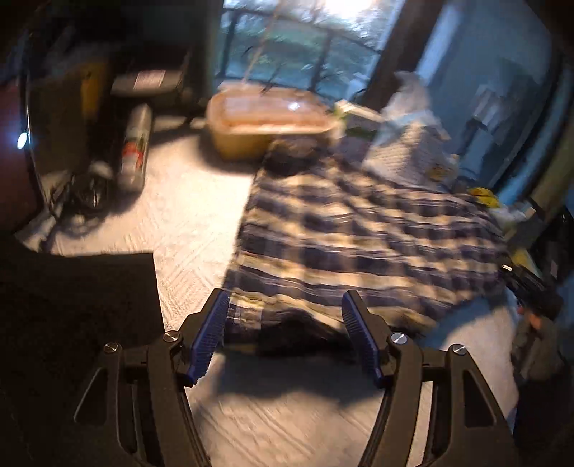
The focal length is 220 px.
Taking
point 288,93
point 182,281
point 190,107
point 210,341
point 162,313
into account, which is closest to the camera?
point 210,341

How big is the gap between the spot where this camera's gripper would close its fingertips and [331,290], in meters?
0.05

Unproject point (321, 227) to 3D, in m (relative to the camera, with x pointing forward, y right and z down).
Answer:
(0.215, 0.037, -0.009)

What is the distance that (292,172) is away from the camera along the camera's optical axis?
26.5 cm

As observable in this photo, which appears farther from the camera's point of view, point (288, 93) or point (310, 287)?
point (288, 93)

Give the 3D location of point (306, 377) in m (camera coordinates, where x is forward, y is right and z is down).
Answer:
(0.141, 0.016, 0.105)

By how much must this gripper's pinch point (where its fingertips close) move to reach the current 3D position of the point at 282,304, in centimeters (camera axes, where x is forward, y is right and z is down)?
(0.1, -0.1, 0.7)

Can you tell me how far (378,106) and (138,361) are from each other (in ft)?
1.74

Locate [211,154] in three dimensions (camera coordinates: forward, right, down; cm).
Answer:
(27.0, -9.7, -11.0)

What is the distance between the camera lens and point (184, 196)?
213 millimetres

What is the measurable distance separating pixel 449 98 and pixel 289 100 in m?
2.17

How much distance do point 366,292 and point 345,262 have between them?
3.4cm

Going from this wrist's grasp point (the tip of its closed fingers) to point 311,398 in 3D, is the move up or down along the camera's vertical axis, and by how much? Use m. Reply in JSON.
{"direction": "down", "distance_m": 0.084}

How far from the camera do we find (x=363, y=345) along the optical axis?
0.08 m

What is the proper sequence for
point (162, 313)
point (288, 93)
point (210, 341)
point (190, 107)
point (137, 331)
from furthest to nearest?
point (288, 93) → point (190, 107) → point (162, 313) → point (137, 331) → point (210, 341)

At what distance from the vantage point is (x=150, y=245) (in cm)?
16.9

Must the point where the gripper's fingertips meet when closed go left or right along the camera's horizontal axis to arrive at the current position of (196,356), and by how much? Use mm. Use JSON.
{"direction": "left", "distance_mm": 32}

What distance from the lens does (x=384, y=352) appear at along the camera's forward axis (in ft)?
0.22

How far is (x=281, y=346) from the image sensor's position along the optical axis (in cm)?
13.5

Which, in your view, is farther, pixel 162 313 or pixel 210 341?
pixel 162 313

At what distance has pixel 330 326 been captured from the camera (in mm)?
127

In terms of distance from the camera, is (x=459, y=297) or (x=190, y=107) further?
(x=190, y=107)

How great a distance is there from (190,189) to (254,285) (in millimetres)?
139

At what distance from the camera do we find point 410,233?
0.25 m

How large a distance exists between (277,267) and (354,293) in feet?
0.24

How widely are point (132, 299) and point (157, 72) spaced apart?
0.791 feet

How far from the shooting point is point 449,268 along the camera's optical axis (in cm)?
20.7
